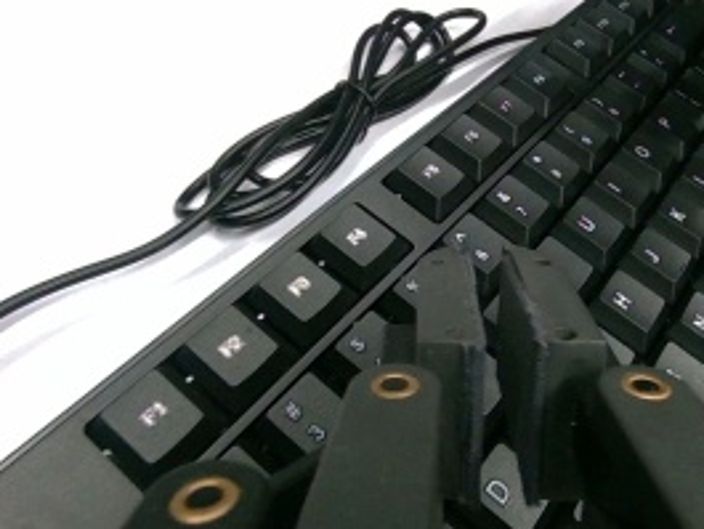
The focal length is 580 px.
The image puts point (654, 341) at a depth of 13.4 cm.
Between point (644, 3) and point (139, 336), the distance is 21.1 cm.
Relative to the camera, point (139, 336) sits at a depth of 14.5 cm.
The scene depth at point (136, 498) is 10.8 cm.
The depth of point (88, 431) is 11.4 cm.
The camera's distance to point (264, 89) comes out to 19.6 cm.
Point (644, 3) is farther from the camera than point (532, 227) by 6.5 cm.
